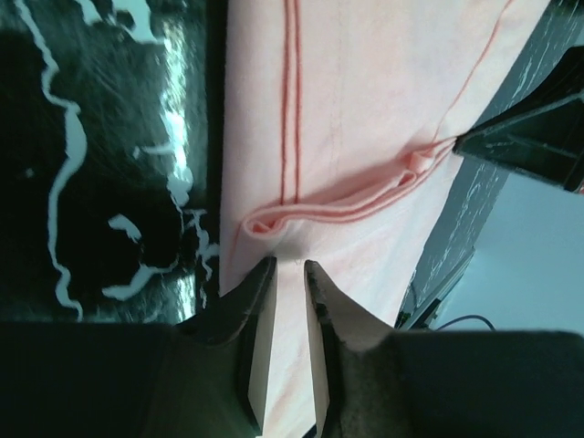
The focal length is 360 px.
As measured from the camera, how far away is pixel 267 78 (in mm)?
104

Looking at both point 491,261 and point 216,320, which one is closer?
point 216,320

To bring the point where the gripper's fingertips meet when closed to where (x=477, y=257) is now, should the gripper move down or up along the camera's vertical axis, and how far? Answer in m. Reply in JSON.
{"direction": "down", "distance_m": 0.063}

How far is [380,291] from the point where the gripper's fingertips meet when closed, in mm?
144

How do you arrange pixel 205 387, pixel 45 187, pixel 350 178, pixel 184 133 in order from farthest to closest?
pixel 350 178
pixel 184 133
pixel 45 187
pixel 205 387

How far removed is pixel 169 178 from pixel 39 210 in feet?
0.11

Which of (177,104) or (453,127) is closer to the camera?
(177,104)

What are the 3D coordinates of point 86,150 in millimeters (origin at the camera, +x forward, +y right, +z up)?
(81, -48, 17)

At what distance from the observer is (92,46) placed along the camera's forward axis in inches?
2.87

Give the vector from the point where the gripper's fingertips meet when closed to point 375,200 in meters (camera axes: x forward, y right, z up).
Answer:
(0.026, 0.042, 0.030)

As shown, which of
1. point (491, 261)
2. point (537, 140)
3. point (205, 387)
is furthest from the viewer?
point (491, 261)

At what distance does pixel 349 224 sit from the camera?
0.17m

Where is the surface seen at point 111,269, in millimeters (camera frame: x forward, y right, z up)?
(101, -52, -14)

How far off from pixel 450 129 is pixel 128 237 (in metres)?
0.21

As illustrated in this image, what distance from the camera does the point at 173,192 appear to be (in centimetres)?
10.6

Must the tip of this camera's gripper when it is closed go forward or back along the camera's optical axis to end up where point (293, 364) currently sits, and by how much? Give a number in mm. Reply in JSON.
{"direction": "forward", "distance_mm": 49}

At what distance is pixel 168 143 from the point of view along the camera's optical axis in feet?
0.32

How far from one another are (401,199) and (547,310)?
30.58 inches

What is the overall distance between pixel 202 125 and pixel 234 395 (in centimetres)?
7.2

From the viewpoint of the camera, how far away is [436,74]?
0.18 meters

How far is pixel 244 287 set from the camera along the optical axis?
11.0 centimetres

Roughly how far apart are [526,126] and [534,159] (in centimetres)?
2.6

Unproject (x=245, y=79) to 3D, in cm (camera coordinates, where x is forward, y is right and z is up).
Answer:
(10.0, -1.4, 4.0)

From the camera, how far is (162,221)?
0.11 m

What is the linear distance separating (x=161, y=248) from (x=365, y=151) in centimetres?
9.8

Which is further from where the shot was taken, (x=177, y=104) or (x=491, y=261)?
(x=491, y=261)

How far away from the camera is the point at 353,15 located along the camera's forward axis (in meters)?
0.12
